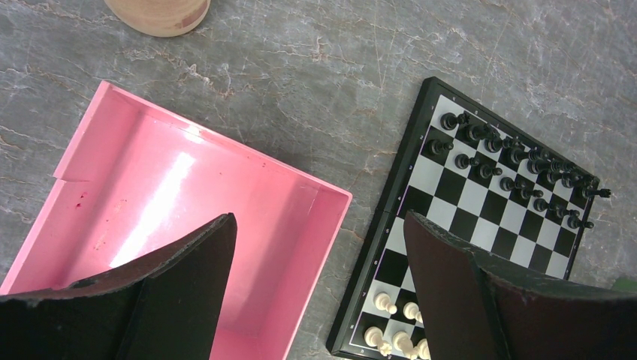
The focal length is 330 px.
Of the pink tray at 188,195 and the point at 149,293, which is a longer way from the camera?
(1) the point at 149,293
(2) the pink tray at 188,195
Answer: 2
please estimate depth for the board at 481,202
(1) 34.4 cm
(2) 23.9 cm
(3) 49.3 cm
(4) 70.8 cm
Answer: 1
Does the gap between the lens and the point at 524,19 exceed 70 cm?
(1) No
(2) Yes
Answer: 1
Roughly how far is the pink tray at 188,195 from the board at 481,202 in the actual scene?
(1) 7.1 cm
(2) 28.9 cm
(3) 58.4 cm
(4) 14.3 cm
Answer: 2
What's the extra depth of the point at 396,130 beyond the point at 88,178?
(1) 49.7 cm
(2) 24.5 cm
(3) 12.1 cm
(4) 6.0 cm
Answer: 3
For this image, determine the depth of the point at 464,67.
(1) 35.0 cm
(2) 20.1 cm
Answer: 1
